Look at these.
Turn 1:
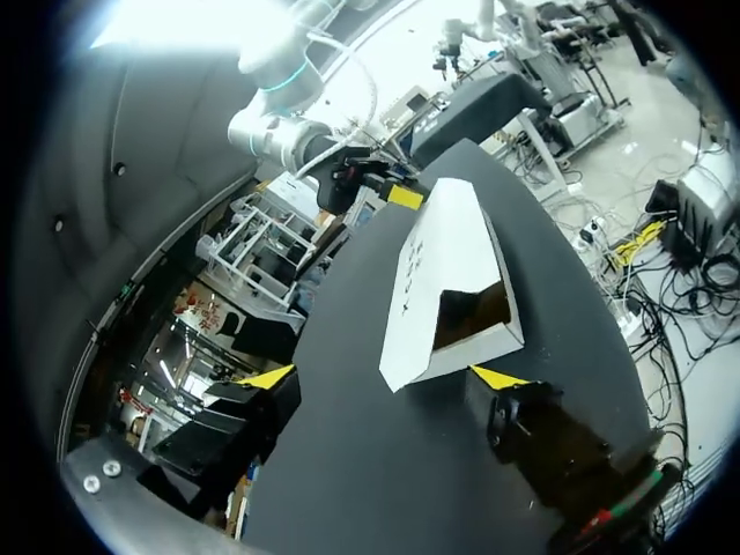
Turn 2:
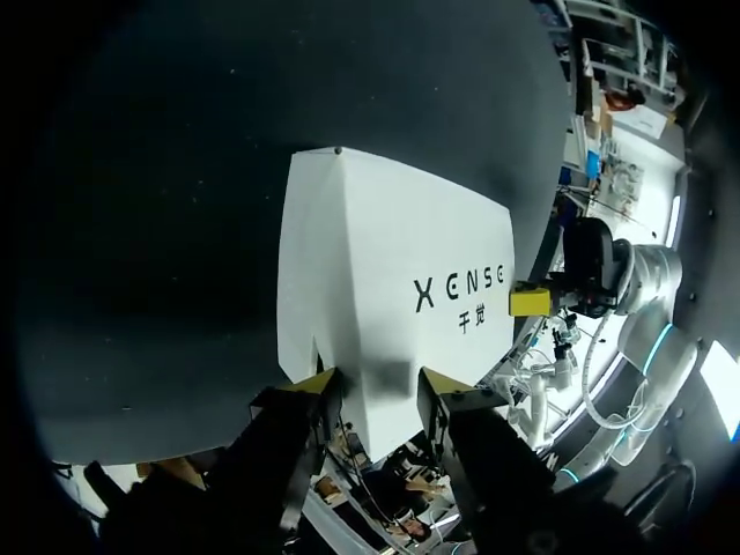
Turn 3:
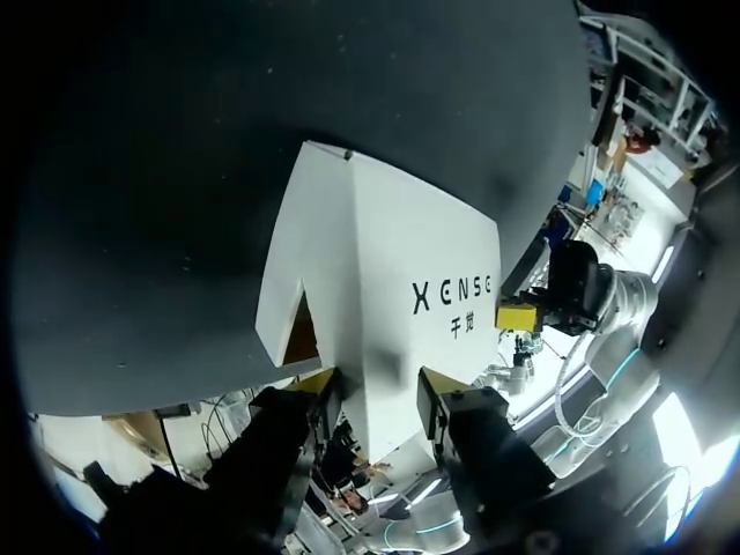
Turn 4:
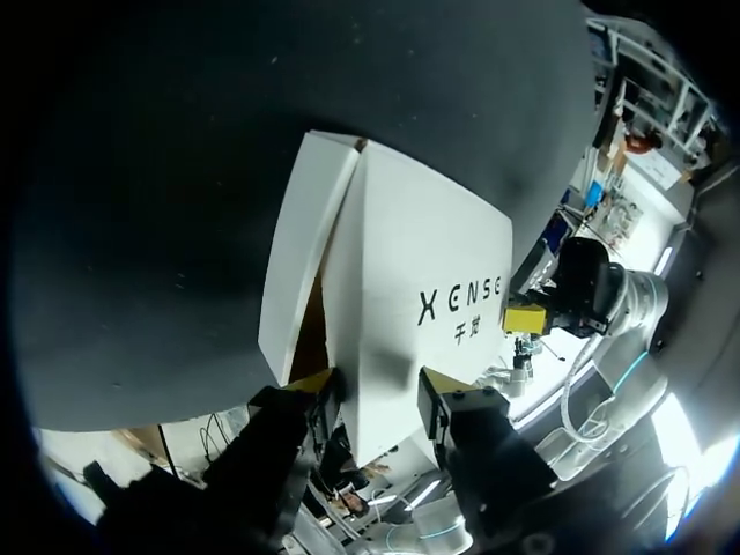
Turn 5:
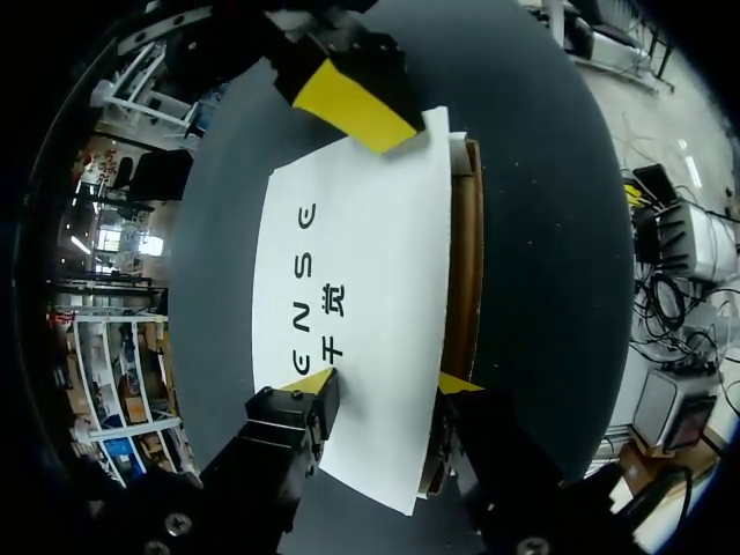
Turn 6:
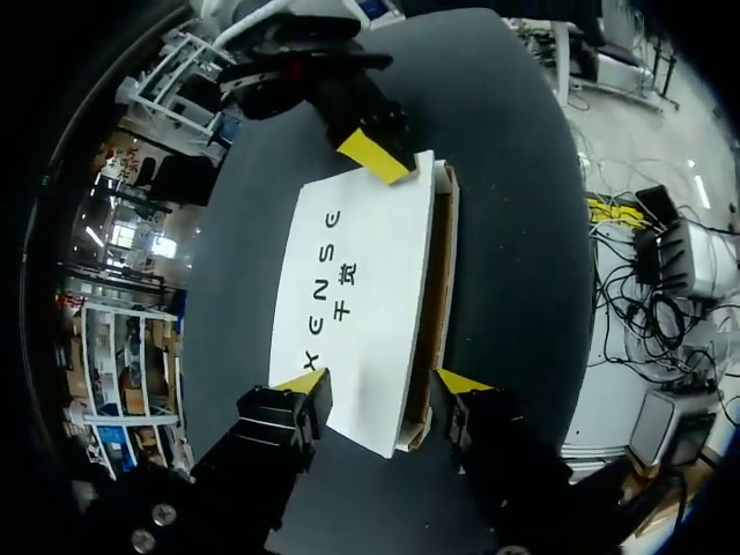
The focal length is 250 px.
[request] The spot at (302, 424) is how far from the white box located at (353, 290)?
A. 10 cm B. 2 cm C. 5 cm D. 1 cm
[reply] A. 10 cm
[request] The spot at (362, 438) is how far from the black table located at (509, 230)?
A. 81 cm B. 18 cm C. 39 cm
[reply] B. 18 cm
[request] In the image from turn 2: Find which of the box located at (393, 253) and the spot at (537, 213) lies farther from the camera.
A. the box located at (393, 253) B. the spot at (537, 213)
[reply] B. the spot at (537, 213)
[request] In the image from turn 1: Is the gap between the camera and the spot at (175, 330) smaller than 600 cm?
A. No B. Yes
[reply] B. Yes
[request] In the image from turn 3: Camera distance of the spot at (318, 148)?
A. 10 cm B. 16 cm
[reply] A. 10 cm
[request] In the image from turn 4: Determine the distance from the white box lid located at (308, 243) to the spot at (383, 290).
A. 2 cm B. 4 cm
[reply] B. 4 cm
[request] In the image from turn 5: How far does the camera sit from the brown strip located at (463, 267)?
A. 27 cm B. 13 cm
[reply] B. 13 cm
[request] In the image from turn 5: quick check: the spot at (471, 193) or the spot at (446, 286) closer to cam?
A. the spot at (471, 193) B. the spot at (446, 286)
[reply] B. the spot at (446, 286)
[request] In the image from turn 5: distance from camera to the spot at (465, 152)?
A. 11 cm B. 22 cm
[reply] A. 11 cm
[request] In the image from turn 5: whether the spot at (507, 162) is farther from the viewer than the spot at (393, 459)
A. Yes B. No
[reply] A. Yes
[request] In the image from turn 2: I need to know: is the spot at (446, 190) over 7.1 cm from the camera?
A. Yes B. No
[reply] A. Yes
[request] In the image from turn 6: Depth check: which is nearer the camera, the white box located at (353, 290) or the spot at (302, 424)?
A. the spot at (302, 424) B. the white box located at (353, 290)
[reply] A. the spot at (302, 424)
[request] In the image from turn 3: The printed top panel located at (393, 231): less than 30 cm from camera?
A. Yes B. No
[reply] A. Yes
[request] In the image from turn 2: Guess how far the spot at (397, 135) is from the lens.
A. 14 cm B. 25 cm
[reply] A. 14 cm
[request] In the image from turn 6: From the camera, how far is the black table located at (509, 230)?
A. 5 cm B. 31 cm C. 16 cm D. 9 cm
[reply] C. 16 cm
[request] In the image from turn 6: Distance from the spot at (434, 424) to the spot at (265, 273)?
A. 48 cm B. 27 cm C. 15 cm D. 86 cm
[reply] B. 27 cm
